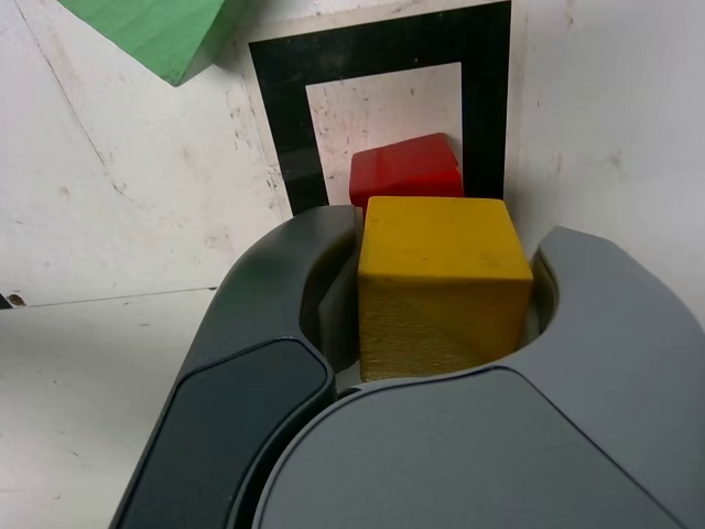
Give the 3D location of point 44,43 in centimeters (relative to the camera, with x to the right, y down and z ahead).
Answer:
(-11.2, -8.2, 15.7)

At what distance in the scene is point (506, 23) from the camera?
0.15 metres

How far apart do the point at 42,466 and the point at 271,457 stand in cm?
36.3

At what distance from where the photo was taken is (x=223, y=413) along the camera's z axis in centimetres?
6.5

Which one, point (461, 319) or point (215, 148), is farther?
point (215, 148)

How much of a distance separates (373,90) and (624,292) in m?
0.12

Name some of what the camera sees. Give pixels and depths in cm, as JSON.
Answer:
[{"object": "red cube", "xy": [405, 172], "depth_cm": 15.0}]

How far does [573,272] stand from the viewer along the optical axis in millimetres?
83

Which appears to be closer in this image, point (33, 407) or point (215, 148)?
point (215, 148)

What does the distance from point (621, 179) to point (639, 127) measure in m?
0.02

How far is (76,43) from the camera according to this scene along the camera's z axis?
157 millimetres

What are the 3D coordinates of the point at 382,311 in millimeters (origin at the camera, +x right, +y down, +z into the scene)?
(8, 11, 100)

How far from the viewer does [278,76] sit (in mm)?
163

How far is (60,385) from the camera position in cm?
26.9

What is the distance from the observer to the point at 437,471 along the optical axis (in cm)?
5.3

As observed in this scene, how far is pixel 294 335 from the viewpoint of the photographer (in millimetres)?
75

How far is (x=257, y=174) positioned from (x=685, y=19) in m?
0.17

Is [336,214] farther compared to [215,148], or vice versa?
[215,148]
